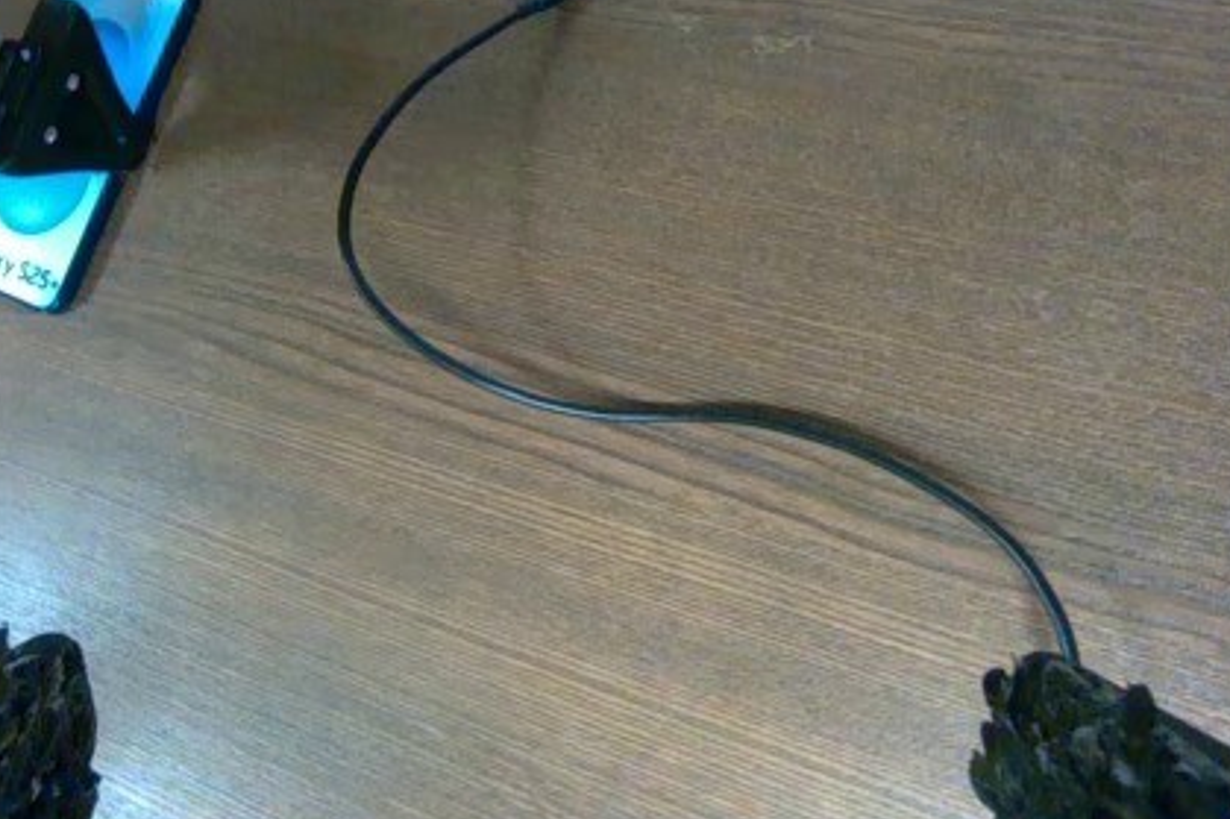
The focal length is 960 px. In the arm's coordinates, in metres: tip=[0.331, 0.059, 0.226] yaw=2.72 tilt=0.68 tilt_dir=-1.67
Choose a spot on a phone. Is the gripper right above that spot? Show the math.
Phone: pixel (30, 218)
Going straight down, the gripper lands at: (734, 590)
Error right in the picture ~ -0.298 m
Error up in the picture ~ 0.153 m
Picture right, in the arm's axes = (cos(yaw), sin(yaw)) = (cos(2.72), sin(2.72)) = (-0.912, 0.409)
Picture up, in the arm's axes = (-sin(yaw), cos(yaw)) = (-0.409, -0.912)
Move = error right * picture right + error up * picture up = -0.298 * (-0.912, 0.409) + 0.153 * (-0.409, -0.912) = (0.209, -0.261) m
Target = tip + move = (0.331, 0.059) + (0.209, -0.261) = (0.540, -0.202) m
Length of the move = sqrt(0.209**2 + (-0.261)**2) = 0.334 m
Lined up (within 0.02 m)? 0.334 >= 0.02, so no
